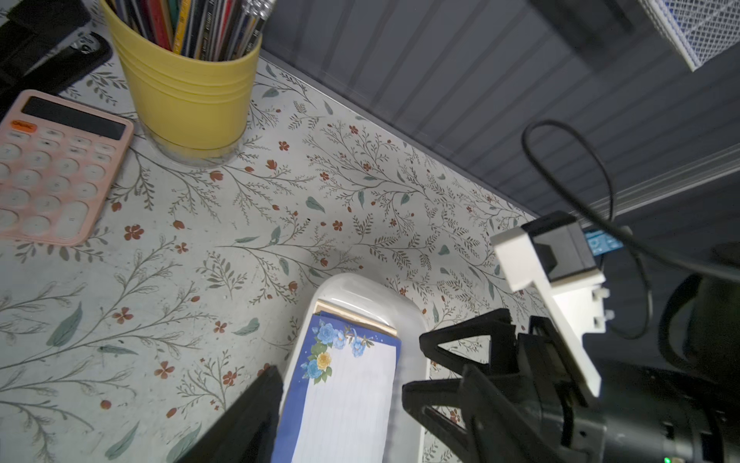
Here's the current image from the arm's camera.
Down or up in the picture: which way must the stationery paper at (340, 392) go to end up at the pink calculator at (65, 142)?
Answer:
up
In which vertical direction, as seen in the image, should the gripper move to get farther from the yellow pencil cup at (191, 95)?
Answer:
down
Where the pink calculator at (65, 142) is the reference, is the stationery paper at (340, 392) right or left of it in the photo?
Answer:
right
Would moving the gripper ahead by 0.1 metres carry its fingertips past the yellow pencil cup at (191, 95)? Write 1 for yes and 0 for no.
Answer:
0
Getting the yellow pencil cup at (191, 95) to the stationery paper at (340, 392) means moving it which way on screen, right or left?
Answer:
right
